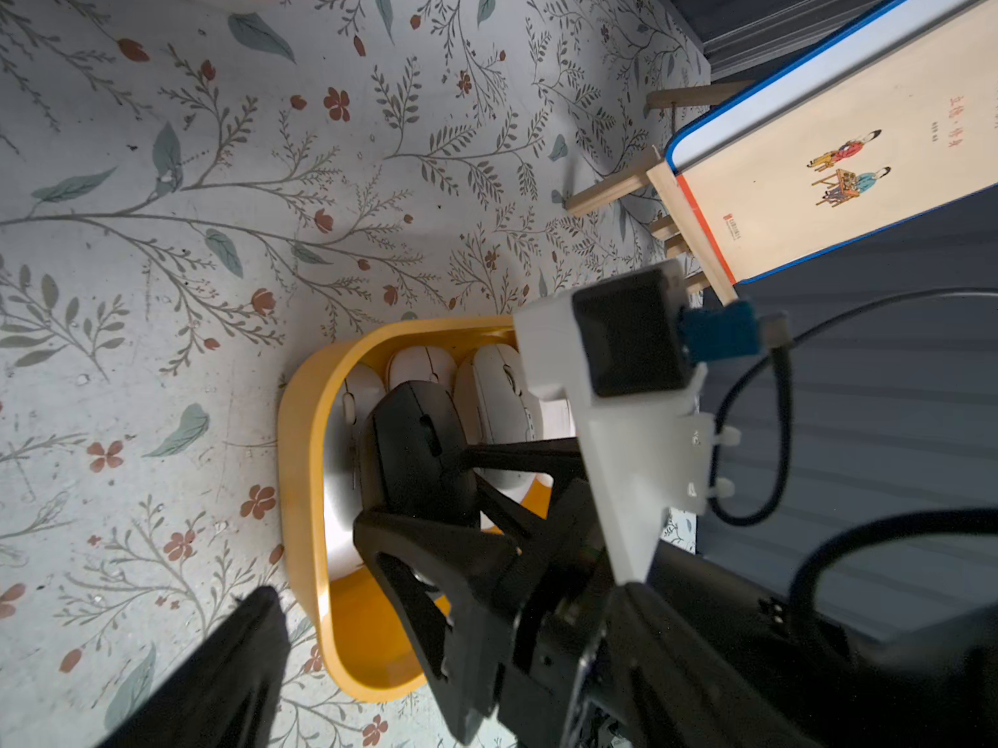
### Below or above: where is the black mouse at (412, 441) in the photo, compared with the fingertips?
The black mouse at (412, 441) appears above the fingertips in the photo.

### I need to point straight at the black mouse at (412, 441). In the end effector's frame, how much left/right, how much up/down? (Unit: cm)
To center the black mouse at (412, 441) on the tool axis, the gripper moves 1.3 centimeters left and 2.3 centimeters down.

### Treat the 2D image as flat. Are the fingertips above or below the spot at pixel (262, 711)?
In the 2D image, the fingertips are above the spot at pixel (262, 711).

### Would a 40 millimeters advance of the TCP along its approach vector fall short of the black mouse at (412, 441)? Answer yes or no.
yes

